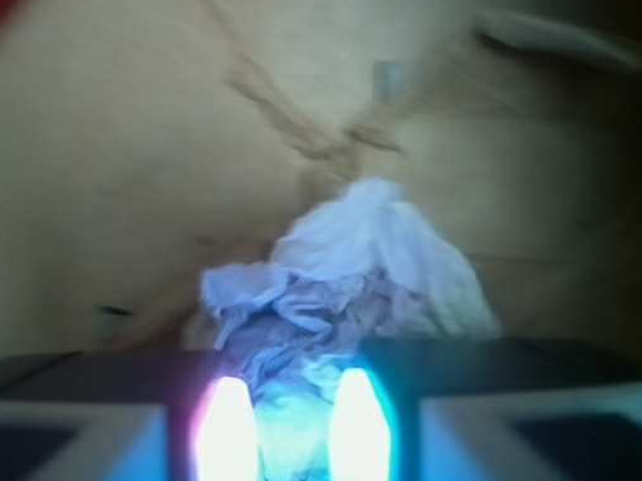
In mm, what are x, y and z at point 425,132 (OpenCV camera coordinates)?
(21, -22, 85)

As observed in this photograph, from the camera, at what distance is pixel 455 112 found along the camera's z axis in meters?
0.085

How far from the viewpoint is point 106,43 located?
75 mm

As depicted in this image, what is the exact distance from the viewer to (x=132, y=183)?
81 mm

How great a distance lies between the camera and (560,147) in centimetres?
8.7

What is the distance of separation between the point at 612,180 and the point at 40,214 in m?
0.120

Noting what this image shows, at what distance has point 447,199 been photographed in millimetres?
88

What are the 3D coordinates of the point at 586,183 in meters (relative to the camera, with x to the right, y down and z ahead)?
(0.055, -0.012, 0.089)

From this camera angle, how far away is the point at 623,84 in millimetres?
85

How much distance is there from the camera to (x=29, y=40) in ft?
0.238

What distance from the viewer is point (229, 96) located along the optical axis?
8.1cm

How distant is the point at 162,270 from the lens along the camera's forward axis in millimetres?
86

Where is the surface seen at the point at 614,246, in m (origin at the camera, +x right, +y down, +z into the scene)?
(0.063, 0.001, 0.091)

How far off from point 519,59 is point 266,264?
6.4 cm

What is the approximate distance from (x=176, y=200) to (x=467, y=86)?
2.48 inches

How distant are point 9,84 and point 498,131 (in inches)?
3.91

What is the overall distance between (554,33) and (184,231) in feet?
0.281
